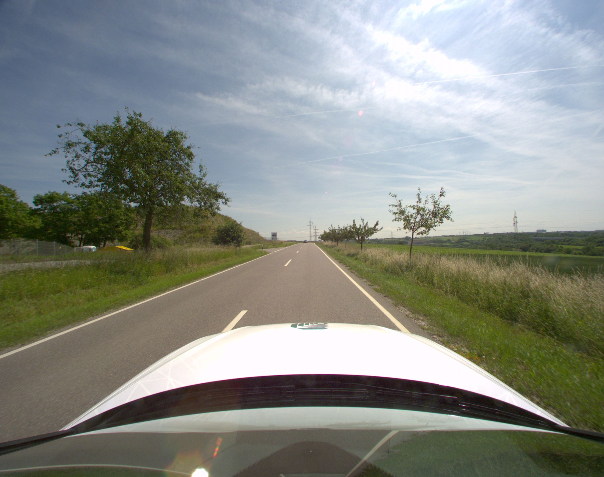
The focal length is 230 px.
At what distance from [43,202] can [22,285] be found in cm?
4653

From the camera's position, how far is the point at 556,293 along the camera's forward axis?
5182 mm

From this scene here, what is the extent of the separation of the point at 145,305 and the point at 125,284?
380 cm

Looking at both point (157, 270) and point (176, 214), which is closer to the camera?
point (157, 270)

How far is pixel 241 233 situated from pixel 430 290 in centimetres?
2036

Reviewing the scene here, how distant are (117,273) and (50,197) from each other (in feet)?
146

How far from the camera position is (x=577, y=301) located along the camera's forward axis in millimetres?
3986

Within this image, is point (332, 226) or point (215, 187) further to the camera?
point (332, 226)

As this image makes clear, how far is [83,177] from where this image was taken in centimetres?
816

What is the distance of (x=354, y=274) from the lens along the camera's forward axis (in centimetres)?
1008

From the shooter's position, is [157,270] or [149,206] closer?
[157,270]

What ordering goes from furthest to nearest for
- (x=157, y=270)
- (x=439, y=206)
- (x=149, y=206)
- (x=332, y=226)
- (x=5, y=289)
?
1. (x=332, y=226)
2. (x=149, y=206)
3. (x=439, y=206)
4. (x=157, y=270)
5. (x=5, y=289)

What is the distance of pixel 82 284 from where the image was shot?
7110 mm

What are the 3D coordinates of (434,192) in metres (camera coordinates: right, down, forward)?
(6.42, -2.19, 11.35)

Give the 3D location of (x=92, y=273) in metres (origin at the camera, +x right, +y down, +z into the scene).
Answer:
(-7.23, 1.23, 7.65)

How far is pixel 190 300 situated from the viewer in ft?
19.2

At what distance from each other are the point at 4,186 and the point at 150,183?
57991mm

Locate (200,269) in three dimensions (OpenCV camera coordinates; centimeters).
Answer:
(-589, 180, 1260)

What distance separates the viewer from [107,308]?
17.8 feet

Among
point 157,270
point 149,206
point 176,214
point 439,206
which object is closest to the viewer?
point 157,270

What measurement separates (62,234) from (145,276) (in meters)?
42.5

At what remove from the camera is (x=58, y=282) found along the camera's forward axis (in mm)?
6697

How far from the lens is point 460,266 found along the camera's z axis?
7.41 meters
